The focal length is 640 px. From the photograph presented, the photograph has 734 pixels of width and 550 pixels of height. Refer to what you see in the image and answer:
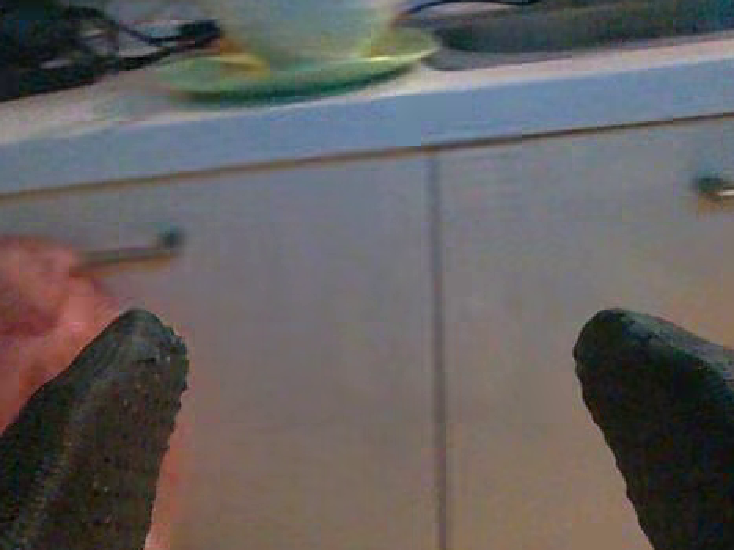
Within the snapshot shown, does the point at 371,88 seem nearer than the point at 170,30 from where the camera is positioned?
Yes

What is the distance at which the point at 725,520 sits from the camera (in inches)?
2.76

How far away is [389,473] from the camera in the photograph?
58.5cm

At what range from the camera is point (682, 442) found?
7.8 cm

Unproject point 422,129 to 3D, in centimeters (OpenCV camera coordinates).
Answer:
(3.7, -9.8, 43.9)

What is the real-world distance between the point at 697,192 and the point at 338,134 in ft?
0.85

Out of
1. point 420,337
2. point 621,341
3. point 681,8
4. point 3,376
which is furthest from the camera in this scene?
point 681,8

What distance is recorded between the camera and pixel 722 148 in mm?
455

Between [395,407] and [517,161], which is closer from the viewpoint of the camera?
[517,161]

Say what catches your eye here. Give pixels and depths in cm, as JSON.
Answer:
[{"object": "plate", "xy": [288, 73], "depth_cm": 44.0}]

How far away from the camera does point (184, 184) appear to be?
1.478 ft

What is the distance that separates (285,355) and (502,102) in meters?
0.26

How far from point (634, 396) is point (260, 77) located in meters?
0.40

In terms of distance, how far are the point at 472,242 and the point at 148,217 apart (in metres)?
0.24

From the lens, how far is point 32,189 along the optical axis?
0.44 m

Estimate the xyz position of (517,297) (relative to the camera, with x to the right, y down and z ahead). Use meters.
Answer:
(0.117, 0.018, 0.506)

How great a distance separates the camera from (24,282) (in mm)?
425

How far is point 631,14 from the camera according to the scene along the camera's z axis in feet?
2.70
